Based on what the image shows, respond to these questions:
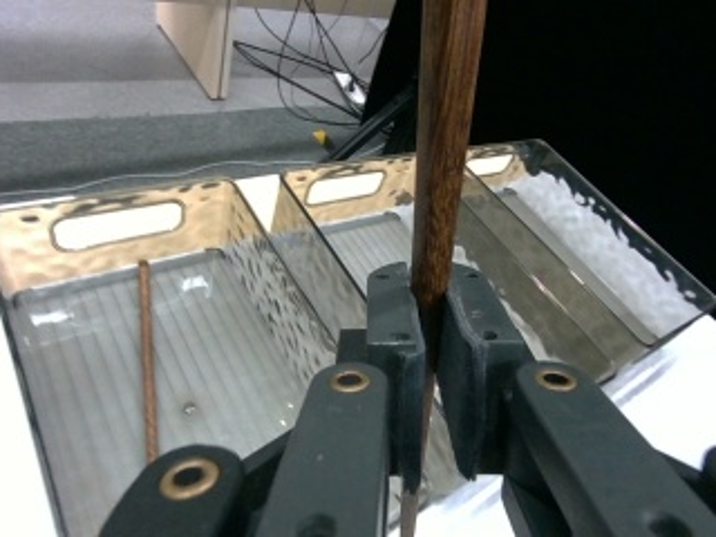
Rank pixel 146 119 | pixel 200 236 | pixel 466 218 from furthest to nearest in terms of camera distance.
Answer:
pixel 146 119 > pixel 466 218 > pixel 200 236

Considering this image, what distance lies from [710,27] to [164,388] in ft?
3.716

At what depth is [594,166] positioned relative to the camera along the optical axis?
3.793 feet

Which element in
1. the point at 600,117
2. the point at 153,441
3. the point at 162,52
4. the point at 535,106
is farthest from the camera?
the point at 162,52

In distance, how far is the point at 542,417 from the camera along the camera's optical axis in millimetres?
60

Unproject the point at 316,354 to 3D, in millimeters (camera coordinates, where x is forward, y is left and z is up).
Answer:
(318, 27, -56)

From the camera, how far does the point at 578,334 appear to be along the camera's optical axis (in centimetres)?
36.3

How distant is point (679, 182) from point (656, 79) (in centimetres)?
22.5

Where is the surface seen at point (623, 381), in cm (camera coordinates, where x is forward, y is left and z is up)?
(44.6, -25.1, -10.7)

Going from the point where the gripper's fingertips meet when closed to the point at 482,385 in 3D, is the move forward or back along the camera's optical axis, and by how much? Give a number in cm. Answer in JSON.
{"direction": "back", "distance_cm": 3.7}

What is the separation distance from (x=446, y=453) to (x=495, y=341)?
0.769 ft

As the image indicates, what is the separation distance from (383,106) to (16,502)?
1.527 meters

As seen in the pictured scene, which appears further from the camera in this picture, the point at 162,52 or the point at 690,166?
the point at 162,52

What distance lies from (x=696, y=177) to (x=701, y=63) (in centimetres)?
22.5

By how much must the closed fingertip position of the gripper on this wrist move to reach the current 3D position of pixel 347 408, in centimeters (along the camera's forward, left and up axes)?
(-4.9, 1.7, -1.1)

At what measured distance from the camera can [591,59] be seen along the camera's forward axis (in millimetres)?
1101

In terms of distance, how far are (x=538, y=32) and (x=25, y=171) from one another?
55.11 inches

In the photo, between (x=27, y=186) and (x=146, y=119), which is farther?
(x=146, y=119)

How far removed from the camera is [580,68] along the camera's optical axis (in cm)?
112.7

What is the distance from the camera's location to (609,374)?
1.111 ft

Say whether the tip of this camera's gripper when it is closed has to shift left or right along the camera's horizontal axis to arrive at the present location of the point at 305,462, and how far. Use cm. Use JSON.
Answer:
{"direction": "left", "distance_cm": 2.1}

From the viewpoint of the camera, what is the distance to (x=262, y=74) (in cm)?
193.2

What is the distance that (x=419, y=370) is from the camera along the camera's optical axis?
7.7 cm

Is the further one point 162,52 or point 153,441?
point 162,52

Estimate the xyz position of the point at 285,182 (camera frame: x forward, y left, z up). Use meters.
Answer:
(0.383, 0.056, 0.067)

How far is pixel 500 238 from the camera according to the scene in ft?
1.347

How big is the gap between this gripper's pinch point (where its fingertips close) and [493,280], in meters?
0.327
